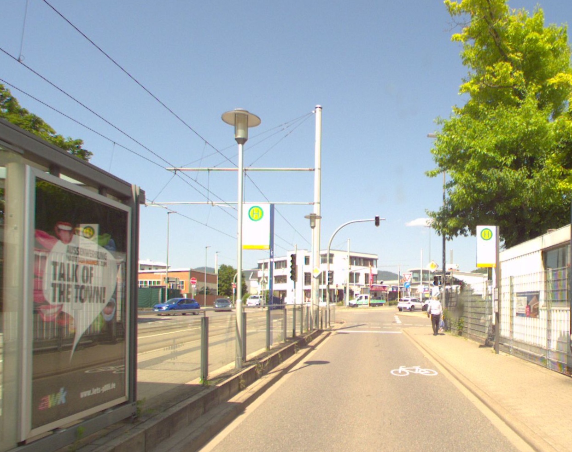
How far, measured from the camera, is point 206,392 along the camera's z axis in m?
5.82

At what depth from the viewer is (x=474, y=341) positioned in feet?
45.7

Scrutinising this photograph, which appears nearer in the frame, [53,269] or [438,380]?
[53,269]

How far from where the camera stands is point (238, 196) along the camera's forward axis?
8321 mm

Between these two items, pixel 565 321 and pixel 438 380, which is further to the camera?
pixel 565 321

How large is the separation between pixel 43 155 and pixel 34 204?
0.38m

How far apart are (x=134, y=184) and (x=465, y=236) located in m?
18.5

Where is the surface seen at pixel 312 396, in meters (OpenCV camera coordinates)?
(0.44, 2.67, 6.81)

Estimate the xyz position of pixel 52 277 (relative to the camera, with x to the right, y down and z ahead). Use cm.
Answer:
(-165, 40, 362)

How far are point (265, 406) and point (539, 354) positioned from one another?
6.27 m

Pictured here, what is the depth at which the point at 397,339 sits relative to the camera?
1643 centimetres

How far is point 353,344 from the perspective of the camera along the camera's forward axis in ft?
48.1

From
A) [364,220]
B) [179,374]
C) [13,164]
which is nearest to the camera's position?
[13,164]

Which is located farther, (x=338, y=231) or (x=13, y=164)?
(x=338, y=231)

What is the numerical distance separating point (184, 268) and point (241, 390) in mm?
66361

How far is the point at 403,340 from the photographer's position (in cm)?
1601

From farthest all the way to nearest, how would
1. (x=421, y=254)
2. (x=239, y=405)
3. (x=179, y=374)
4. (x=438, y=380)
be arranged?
1. (x=421, y=254)
2. (x=438, y=380)
3. (x=179, y=374)
4. (x=239, y=405)

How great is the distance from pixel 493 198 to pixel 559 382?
10.8 metres

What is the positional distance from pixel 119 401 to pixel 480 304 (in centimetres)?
1268

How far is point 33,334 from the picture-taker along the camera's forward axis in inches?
132

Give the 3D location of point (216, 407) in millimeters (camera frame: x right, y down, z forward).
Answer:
(-906, 2410, 5966)

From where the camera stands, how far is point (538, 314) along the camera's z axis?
888 cm

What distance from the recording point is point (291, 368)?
9.80 metres
